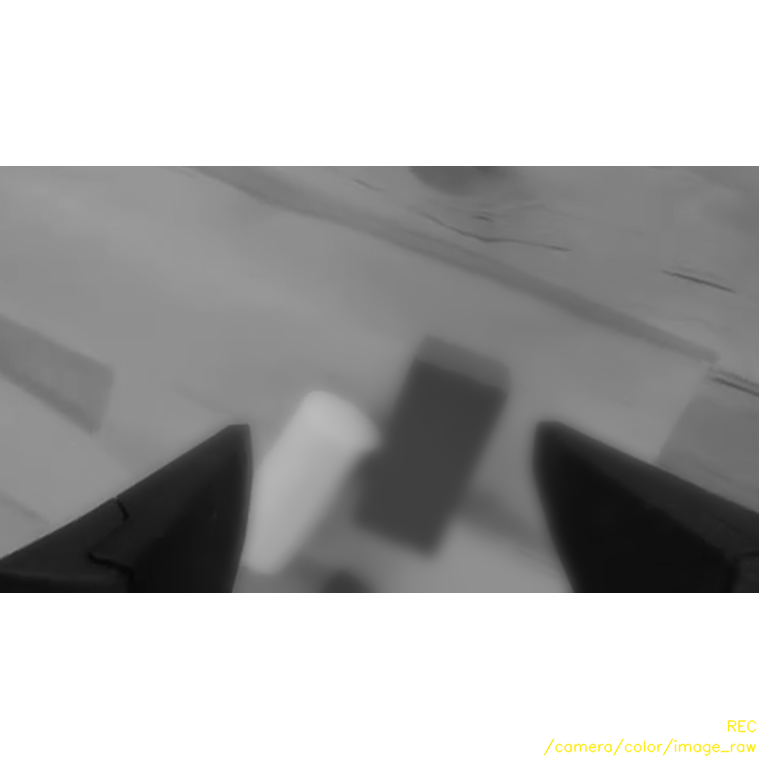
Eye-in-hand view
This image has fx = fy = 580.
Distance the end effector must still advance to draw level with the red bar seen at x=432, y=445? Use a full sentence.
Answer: In the pointing direction, the distance still to close between the jaws and the red bar seen at x=432, y=445 is 5.6cm.
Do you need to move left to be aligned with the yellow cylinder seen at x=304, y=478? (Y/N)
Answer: Y
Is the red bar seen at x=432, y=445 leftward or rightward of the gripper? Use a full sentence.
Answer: From the hand's current position, the red bar seen at x=432, y=445 is to the right.
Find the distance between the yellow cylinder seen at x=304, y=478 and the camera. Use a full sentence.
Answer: The image puts the yellow cylinder seen at x=304, y=478 at a depth of 18.6cm.
